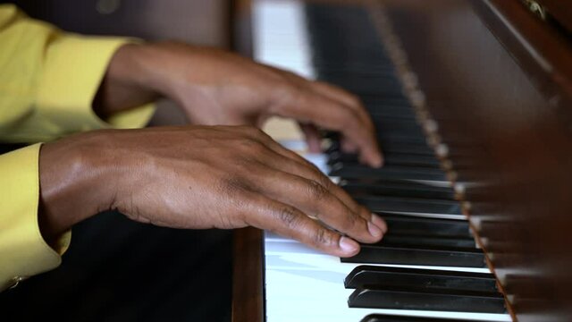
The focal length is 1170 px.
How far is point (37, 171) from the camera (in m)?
0.67
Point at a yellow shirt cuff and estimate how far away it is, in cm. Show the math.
Position in the image: (80, 85)
Edge pixels: (58, 38), (102, 128)
Apparent size = sqrt((102 - 58)^2 + (128 - 38)^2) = 100 px
Physical size: about 7.6 cm
Depth = focal length * physical size / apparent size = 1170 * 7.6 / 100 = 88.9 cm
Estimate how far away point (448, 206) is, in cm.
77.0
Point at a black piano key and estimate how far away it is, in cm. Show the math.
Position in the image: (426, 300)
Edge pixels: (349, 296), (503, 303)
Apparent size = sqrt((503 - 349)^2 + (303 - 296)^2) = 154 px
Physical size: about 8.7 cm
Depth = focal length * physical size / apparent size = 1170 * 8.7 / 154 = 66.1 cm
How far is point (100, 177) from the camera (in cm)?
66.5
